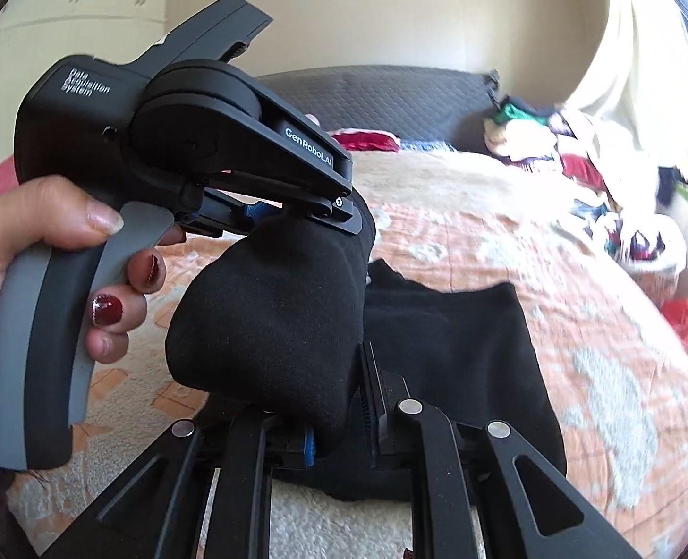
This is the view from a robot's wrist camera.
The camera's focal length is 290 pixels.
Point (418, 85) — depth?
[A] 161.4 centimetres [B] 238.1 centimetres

A

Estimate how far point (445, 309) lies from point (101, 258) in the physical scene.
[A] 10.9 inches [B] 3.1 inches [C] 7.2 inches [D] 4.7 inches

A

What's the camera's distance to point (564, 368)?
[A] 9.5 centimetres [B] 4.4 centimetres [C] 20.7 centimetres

C

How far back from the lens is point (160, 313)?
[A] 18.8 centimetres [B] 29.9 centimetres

B

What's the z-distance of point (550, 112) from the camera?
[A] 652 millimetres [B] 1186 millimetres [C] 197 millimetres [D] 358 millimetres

B

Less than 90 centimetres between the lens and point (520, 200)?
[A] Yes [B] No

A

